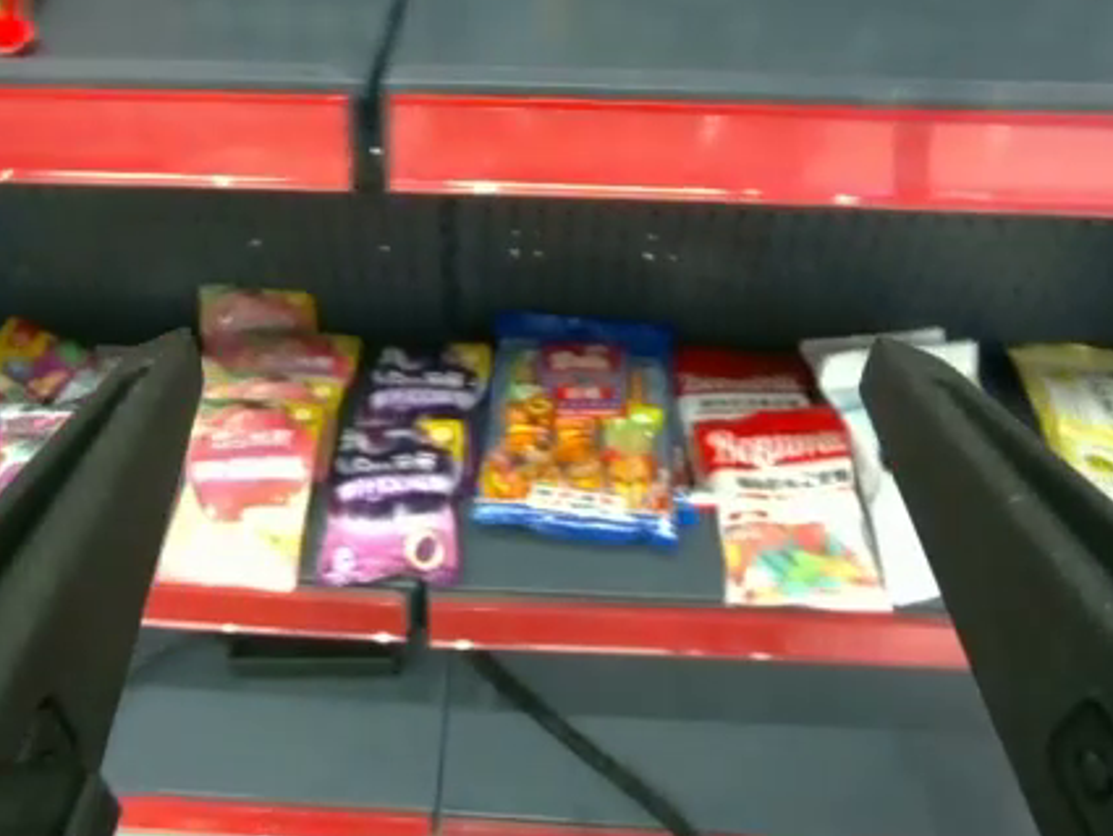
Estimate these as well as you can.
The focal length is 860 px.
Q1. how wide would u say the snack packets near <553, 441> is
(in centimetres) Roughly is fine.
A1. About 16 cm, judging by the image.

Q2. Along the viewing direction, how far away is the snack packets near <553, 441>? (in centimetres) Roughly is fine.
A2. It's about 72 cm away.

